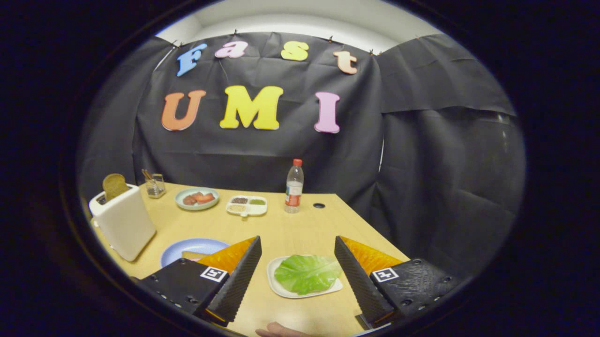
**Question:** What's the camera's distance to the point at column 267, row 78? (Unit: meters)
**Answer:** 0.749 metres.

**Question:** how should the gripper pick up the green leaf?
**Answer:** pinch it lightly near an edge and lift slowly so it doesn't tear.

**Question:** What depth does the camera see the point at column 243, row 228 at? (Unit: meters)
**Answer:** 0.420 metres.

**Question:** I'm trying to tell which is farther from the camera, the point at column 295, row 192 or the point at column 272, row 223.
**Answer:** The point at column 295, row 192.

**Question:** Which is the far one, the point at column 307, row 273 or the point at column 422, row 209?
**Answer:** The point at column 422, row 209.

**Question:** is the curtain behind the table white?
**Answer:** no, it's black

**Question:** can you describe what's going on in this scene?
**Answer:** a two-jawed gripper is reaching over a light wooden table set with food, including a big green leaf on a white dish, a plate of reddish-brown food and a small tray with compartments. there's also a bottle with a red cap, a blue plate and a white toaster-like appliance on the left. behind the table, black fabric hangs with colorful letters spelling "fast umi".

